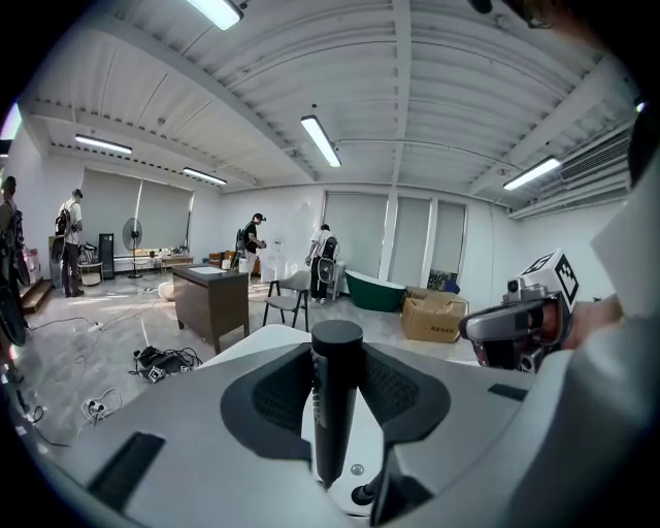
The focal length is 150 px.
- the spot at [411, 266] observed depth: 351 cm
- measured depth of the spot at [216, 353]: 115 cm
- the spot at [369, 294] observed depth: 303 cm
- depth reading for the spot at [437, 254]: 324 cm
